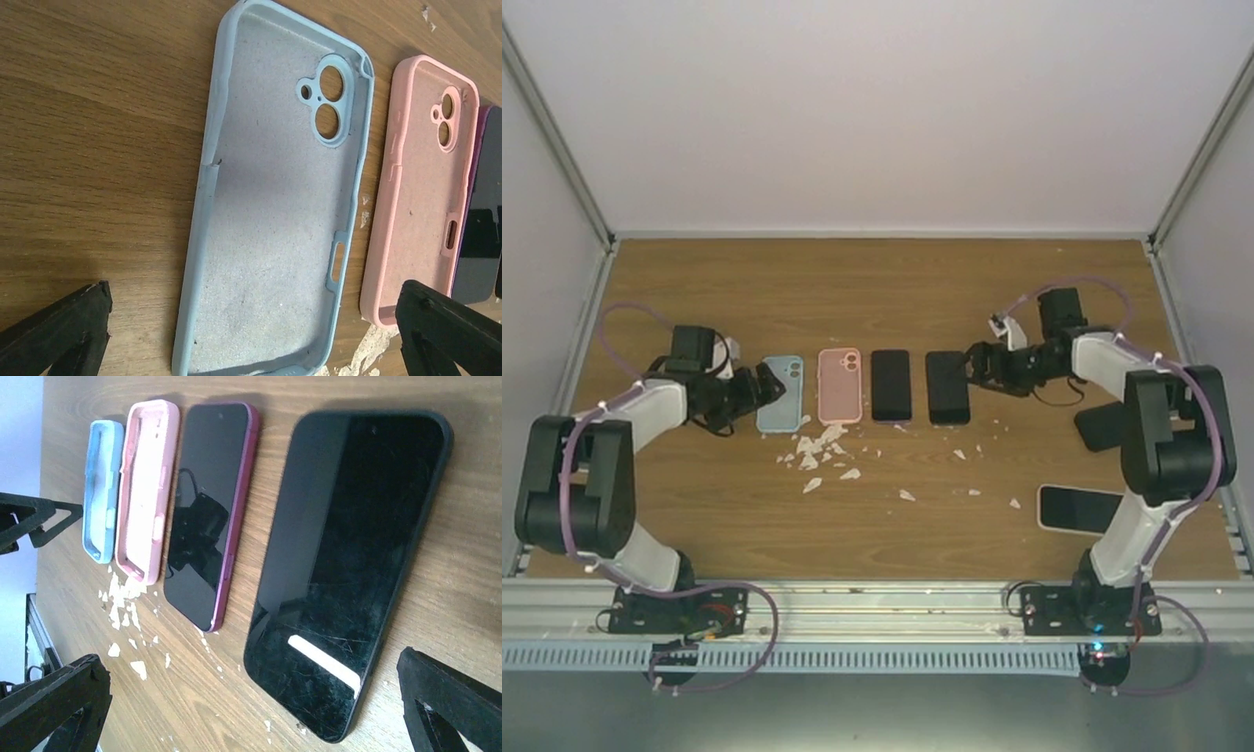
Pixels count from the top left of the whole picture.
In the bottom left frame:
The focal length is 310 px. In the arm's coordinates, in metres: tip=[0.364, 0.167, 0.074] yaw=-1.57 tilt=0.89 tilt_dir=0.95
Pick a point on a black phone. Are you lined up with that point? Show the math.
Black phone: pixel (345, 572)
Where the gripper would land if it went straight down: (343, 639)
Error right in the picture ≈ 0.001 m
Error up in the picture ≈ 0.030 m
Picture right, in the arm's axes = (cos(yaw), sin(yaw)) = (cos(-1.57), sin(-1.57)) = (0.001, -1.000)
Picture up, in the arm's axes = (-sin(yaw), cos(yaw)) = (1.000, 0.001)
Move = error right × picture right + error up × picture up = 0.001 × (0.001, -1.000) + 0.030 × (1.000, 0.001) = (0.030, -0.001) m
Target = tip + move = (0.364, 0.167) + (0.030, -0.001) = (0.394, 0.166) m
Length of the move = √(0.030² + (-0.001)²) = 0.030 m
Lined up (within 0.02 m)? 0.030 ≥ 0.02, so no
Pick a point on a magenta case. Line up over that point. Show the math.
Magenta case: pixel (206, 509)
Where the gripper would land if it went straight down: (343, 639)
Error right in the picture ≈ -0.096 m
Error up in the picture ≈ 0.071 m
Picture right, in the arm's axes = (cos(yaw), sin(yaw)) = (cos(-1.57), sin(-1.57)) = (0.001, -1.000)
Picture up, in the arm's axes = (-sin(yaw), cos(yaw)) = (1.000, 0.001)
Move = error right × picture right + error up × picture up = -0.096 × (0.001, -1.000) + 0.071 × (1.000, 0.001) = (0.071, 0.096) m
Target = tip + move = (0.364, 0.167) + (0.071, 0.096) = (0.435, 0.263) m
Length of the move = √(0.071² + 0.096²) = 0.119 m
Lined up to begin with (within 0.02 m)? 0.119 ≥ 0.02, so no
